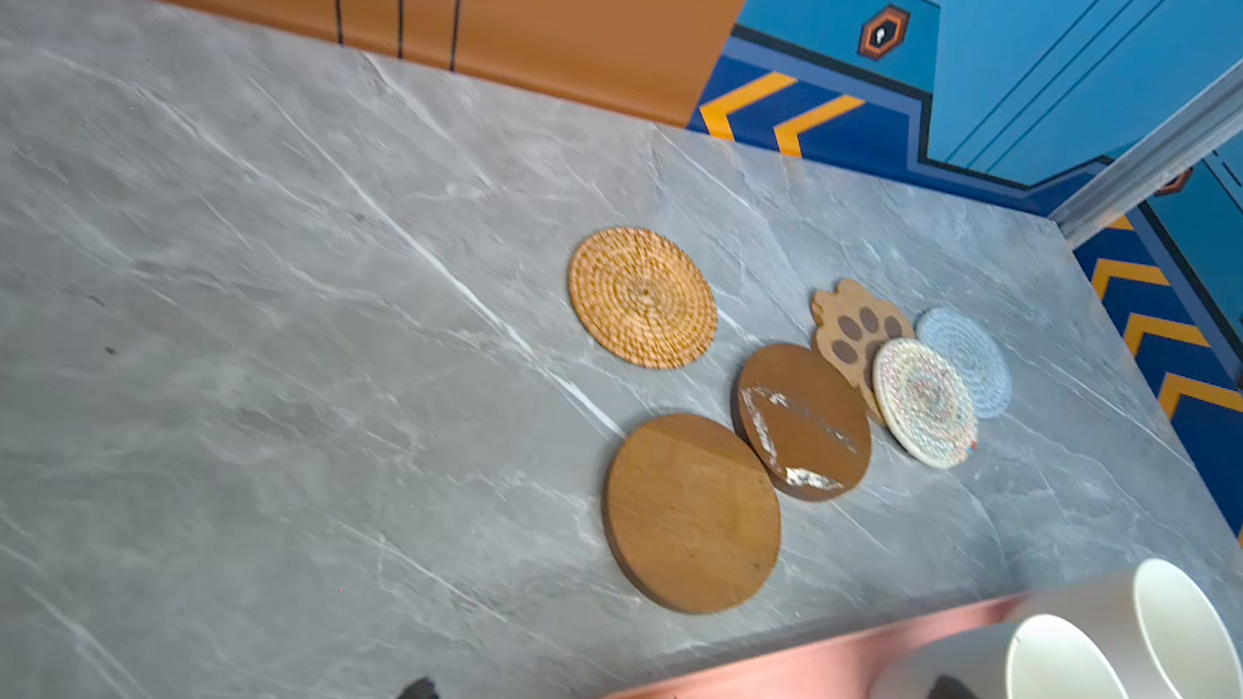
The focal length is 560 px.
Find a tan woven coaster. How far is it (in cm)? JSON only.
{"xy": [641, 292], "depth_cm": 38.3}
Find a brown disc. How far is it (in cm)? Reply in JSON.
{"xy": [692, 501], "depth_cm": 32.3}
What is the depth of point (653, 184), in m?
0.445
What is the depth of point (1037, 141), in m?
0.653
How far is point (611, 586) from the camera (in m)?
0.293
